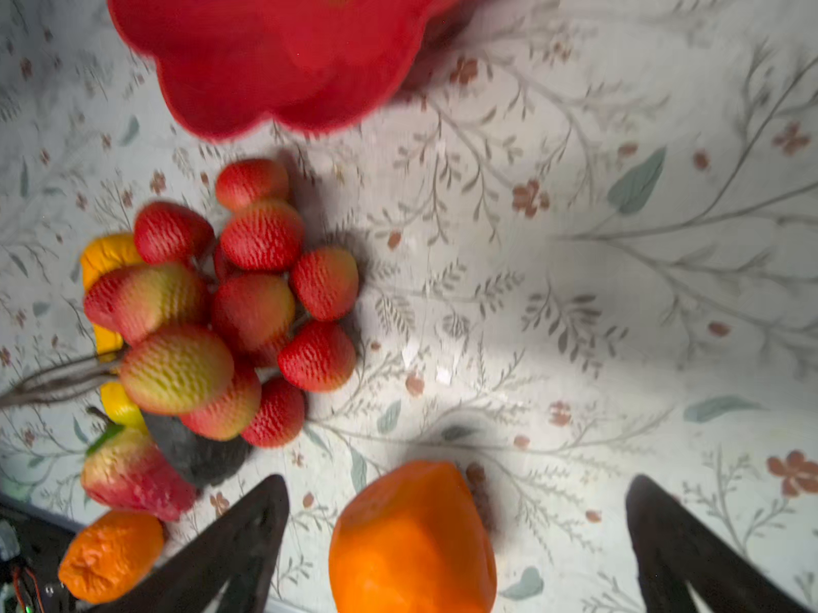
Query: If the green leaf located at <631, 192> rolls and bumps the larger orange fruit located at <412, 560>, does the larger orange fruit located at <412, 560> get pushed left or right as the camera sees it?
Result: left
Query: Suppose the frame gets spun around a half turn. Would the yellow oblong fruit located at <177, 369> then be to the left or right of the green leaf?
Result: right
Query: If the larger orange fruit located at <412, 560> were pushed straight toward the yellow oblong fruit located at <177, 369>, which way would it move from the camera's view, right or left?
Result: left
Query: If a banner gradually covered the image from the bottom up, which of the green leaf or the larger orange fruit located at <412, 560> would be hidden first?
Result: the larger orange fruit
